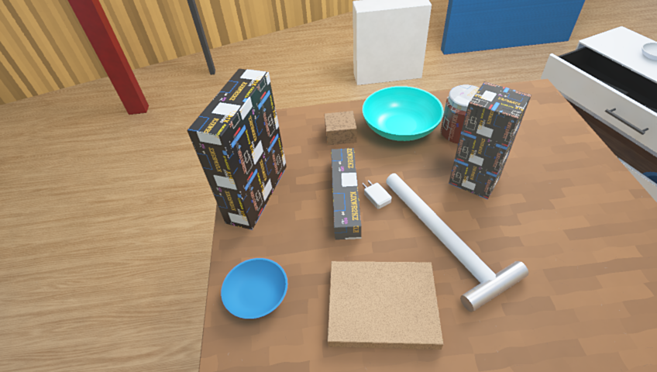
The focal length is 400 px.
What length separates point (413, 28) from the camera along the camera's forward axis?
2.26m

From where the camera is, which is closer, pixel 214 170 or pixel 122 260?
pixel 214 170

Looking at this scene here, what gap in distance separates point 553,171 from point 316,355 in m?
0.56

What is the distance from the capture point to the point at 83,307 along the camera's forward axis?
1.57 m

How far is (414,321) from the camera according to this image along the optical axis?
1.829ft

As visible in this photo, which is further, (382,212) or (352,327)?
(382,212)

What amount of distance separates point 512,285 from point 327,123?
18.24 inches

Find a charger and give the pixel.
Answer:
[376,195]

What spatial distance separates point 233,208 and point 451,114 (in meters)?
0.46

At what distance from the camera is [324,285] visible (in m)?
0.62

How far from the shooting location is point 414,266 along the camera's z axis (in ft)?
2.02

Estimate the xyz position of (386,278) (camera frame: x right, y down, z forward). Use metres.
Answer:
(0.088, 0.141, 0.605)

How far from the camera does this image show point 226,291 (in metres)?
0.61

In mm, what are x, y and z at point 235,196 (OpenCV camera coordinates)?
(-150, 17, 643)

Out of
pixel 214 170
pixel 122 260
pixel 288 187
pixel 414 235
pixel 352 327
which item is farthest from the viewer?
pixel 122 260

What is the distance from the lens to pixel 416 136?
795mm

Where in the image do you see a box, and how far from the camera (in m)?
[345, 195], 0.700 m

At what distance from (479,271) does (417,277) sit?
0.10 m

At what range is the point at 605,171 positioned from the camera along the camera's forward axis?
2.469 feet
